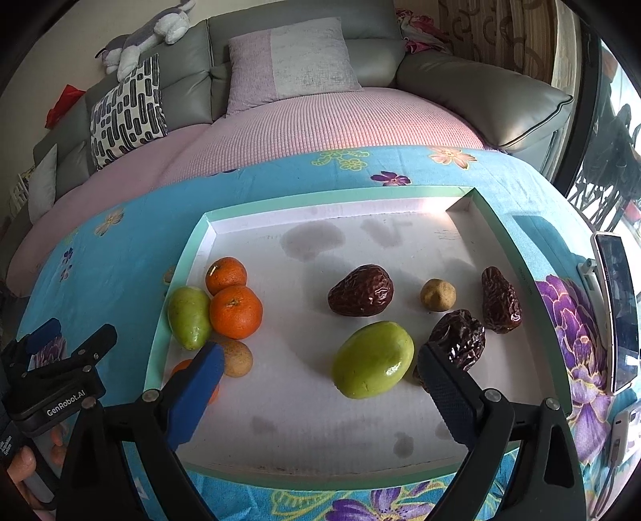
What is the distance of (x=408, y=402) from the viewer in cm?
13.6

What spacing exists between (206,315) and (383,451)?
0.501ft

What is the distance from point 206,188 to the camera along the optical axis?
0.324m

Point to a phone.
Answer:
[619, 320]

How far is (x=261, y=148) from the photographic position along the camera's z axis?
0.396m

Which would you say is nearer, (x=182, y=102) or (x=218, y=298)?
(x=218, y=298)

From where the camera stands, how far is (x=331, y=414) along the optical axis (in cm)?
13.9

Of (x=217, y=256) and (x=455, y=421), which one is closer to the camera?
(x=455, y=421)

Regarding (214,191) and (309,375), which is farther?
(214,191)

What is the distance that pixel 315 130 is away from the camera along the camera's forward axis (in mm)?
400

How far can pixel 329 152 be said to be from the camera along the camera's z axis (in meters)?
0.337

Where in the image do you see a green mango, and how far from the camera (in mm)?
(188,317), 155 mm

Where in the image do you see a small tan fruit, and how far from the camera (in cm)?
(437, 295), 15.5 cm

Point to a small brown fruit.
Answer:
(236, 358)

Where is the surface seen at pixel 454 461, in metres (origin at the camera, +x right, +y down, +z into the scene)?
(0.086, 0.119, 0.105)

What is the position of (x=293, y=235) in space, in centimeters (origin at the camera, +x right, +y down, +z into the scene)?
(-2.5, -3.9, 23.6)

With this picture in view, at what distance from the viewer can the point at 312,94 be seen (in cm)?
56.5

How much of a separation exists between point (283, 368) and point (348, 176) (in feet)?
0.773

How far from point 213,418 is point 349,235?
19.3 cm

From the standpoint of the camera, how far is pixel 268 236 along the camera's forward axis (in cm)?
24.1

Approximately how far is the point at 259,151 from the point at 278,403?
1.327 feet

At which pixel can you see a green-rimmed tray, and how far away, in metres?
(200,236), 0.229 metres
